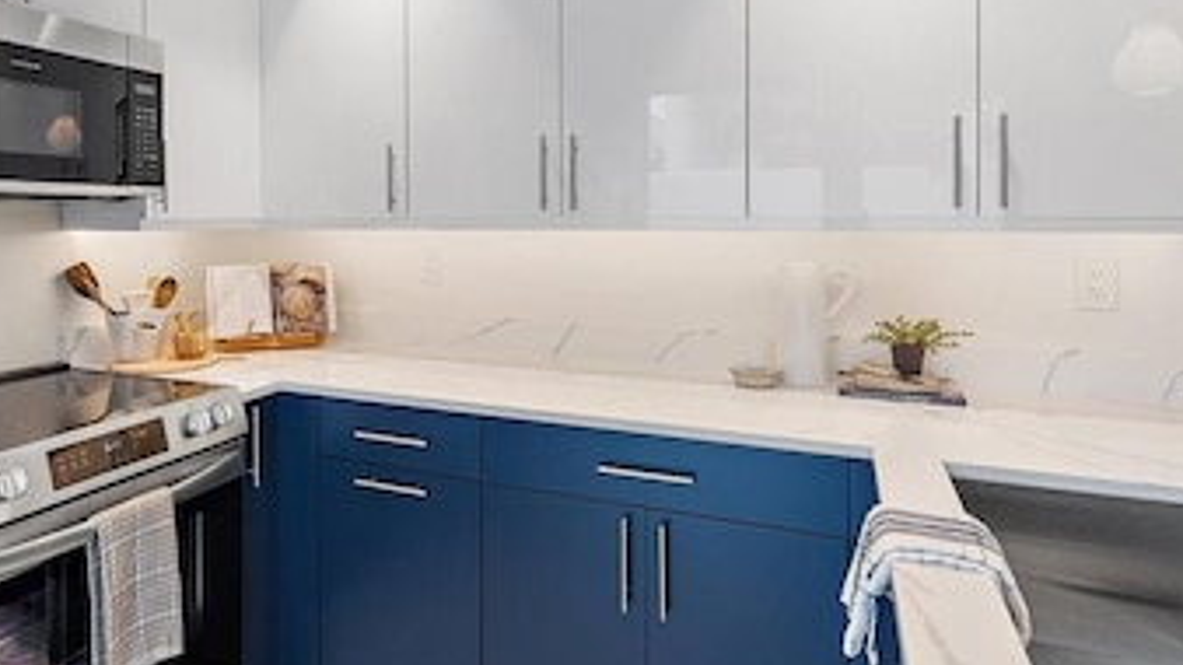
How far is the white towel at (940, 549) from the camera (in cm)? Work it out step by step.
Opposite edges: (838, 599), (1026, 599)
Physical size ≈ 25.1 cm
Apparent size = 1026 − 838 = 188 px
Focal length ≈ 880 px
Depth = focal length × physical size / apparent size = 880 × 25.1 / 188 = 117.5 cm
